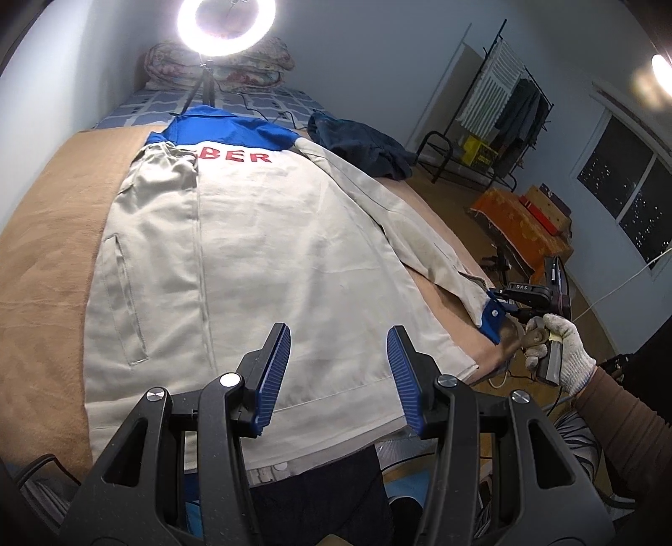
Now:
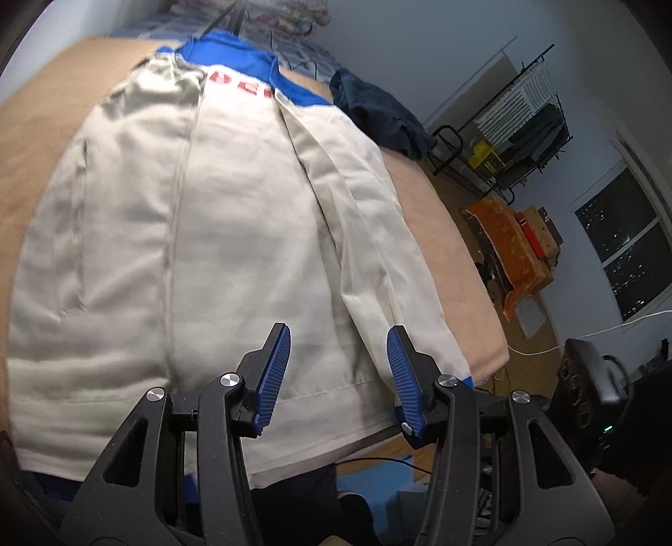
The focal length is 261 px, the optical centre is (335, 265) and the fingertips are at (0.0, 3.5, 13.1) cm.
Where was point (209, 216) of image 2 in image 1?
[228, 278]
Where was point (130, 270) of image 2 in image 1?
[178, 326]
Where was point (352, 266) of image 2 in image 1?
[348, 293]
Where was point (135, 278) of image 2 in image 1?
[183, 332]
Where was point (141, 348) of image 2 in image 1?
[195, 377]
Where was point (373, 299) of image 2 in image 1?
[369, 315]
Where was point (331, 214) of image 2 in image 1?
[325, 255]
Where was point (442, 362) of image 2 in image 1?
[448, 360]
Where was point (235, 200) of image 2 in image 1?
[246, 261]
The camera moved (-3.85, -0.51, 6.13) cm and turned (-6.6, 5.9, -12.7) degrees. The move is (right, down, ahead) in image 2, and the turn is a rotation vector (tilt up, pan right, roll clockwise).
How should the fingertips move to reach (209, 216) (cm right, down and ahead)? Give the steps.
In image 1: (228, 278)
Lens distortion: too large to triangulate
Estimated depth ≈ 21.5 cm
Right of the camera ≈ -11.5 cm
Down from the camera ≈ -4.5 cm
From the fingertips = (right, down, depth) - fingertips = (-11.5, -4.5, 21.5) - (0.0, 3.5, 13.1) = (-11.5, -8.0, 8.4) cm
Would the fingertips close on that exact spot? no
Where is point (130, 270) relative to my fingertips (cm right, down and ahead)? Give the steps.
In image 1: (178, 326)
Lens distortion: too large to triangulate
Estimated depth ≈ 13.8 cm
Right of the camera ≈ -14.2 cm
Down from the camera ≈ 0.3 cm
From the fingertips = (right, down, depth) - fingertips = (-14.2, 0.3, 13.8) - (0.0, 3.5, 13.1) = (-14.2, -3.2, 0.7) cm
Would the fingertips close on that exact spot? no
